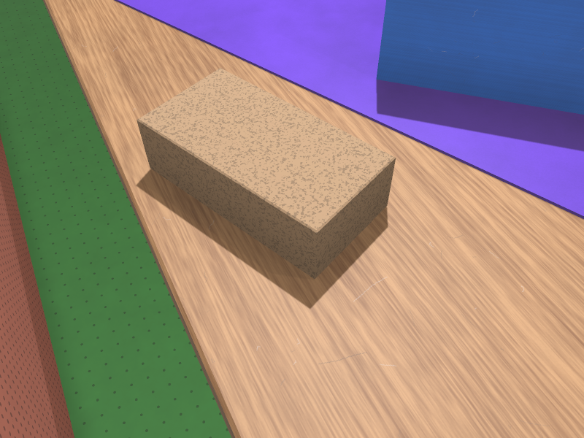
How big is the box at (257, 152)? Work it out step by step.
Actual span ≈ 13.0 cm
Opposite edges: (174, 96), (366, 226)
Apparent span = √((366 − 174)² + (226 − 96)²) = 232 px
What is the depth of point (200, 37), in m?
0.42
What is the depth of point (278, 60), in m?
0.40
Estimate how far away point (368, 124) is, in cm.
35.0
